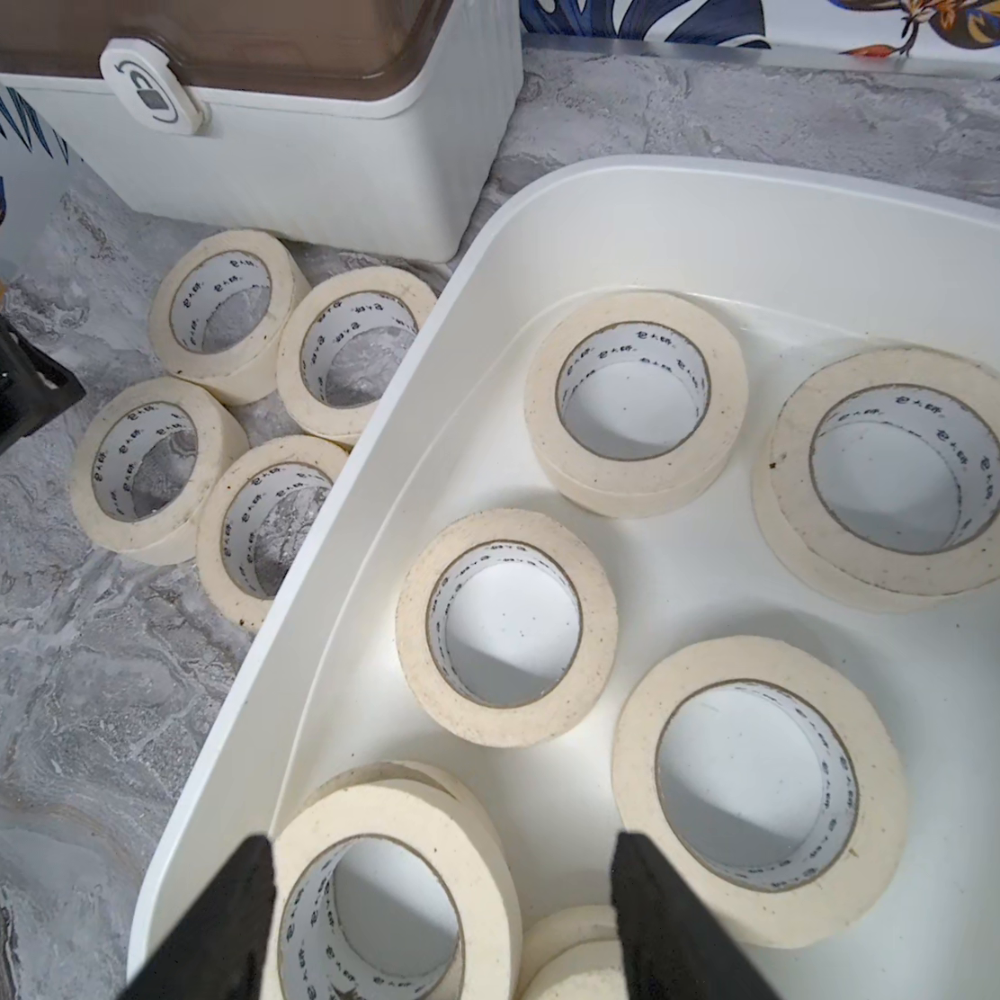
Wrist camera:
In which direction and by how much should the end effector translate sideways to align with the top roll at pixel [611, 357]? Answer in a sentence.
It comes to 9.9 centimetres to the right.
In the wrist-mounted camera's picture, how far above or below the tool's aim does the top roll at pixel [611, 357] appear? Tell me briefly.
Target offset 0.8 centimetres up.
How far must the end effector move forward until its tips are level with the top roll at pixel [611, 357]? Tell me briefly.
Still 32.1 centimetres.
